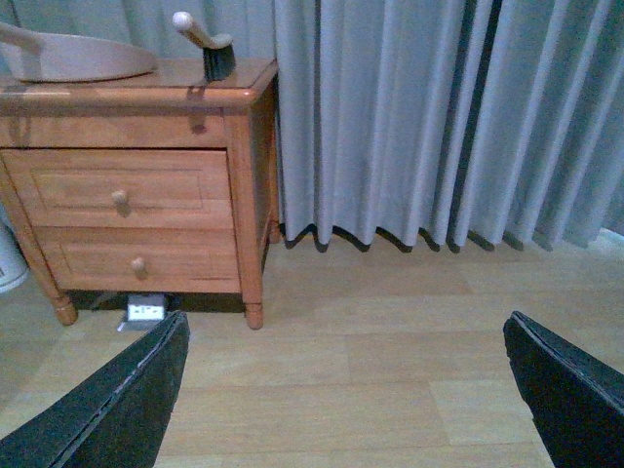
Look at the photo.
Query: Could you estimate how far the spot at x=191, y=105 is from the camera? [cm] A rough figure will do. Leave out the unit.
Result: 60
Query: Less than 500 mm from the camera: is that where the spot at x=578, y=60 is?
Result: Nope
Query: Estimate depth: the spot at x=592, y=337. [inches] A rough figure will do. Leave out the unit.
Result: 35
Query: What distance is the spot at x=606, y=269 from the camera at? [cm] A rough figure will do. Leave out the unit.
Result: 110
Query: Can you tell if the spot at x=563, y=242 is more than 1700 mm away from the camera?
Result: Nope
